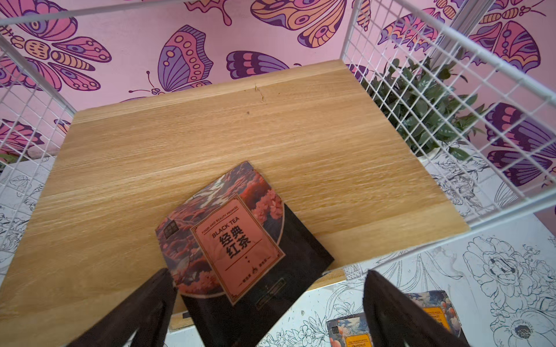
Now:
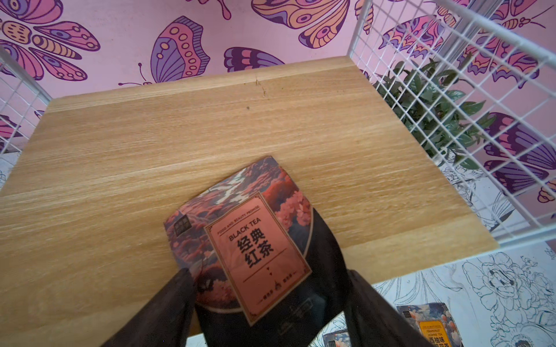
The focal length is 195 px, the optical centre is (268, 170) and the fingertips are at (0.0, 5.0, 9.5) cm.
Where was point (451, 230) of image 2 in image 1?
[428, 216]
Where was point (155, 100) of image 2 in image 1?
[166, 109]
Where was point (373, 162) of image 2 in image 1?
[360, 158]
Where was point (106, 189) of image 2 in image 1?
[127, 188]
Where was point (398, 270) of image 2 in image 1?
[378, 250]
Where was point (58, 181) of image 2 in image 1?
[87, 183]
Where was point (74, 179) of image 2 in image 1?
[100, 181]
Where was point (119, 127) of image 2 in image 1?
[135, 134]
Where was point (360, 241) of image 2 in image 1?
[346, 227]
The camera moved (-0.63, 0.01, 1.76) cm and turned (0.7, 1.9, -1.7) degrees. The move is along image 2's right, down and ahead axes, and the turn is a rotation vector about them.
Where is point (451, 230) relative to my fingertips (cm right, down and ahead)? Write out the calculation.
Match in image 1: (428, 216)
Lens distortion: small
Without the rotation = (428, 216) rotated by (-0.7, -1.9, 1.7) degrees = (417, 222)
Shift in x = 417 - 451 = -34 px
Pixels from centre = 417 - 268 = 149 px
Depth = (focal length · move right - pixels from centre · move ahead) / shift = (195 · (-0.63) - 149 · 1.76) / (-34) = (-122.85 - 262.24) / (-34) = -385.09 / (-34) = 11.3 cm
Right of the camera ≈ 10.6 cm
Down from the camera ≈ 3.3 cm
From the fingertips = (right, down, depth) - fingertips = (10.6, 3.3, 11.3) - (0.0, 5.0, 9.5) = (10.6, -1.7, 1.8) cm
Between the fingers? no
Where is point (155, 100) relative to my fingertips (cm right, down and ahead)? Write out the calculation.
Match in image 1: (166, 109)
Lens distortion: small
Without the rotation = (166, 109) rotated by (-0.7, -1.9, 1.7) degrees = (160, 107)
Shift in y = 107 - 100 = 7 px, too small to triangulate
Depth ≈ 16.8 cm
Right of the camera ≈ -9.7 cm
Down from the camera ≈ -5.6 cm
From the fingertips = (right, down, depth) - fingertips = (-9.7, -5.6, 16.8) - (0.0, 5.0, 9.5) = (-9.7, -10.6, 7.3) cm
Between the fingers? no
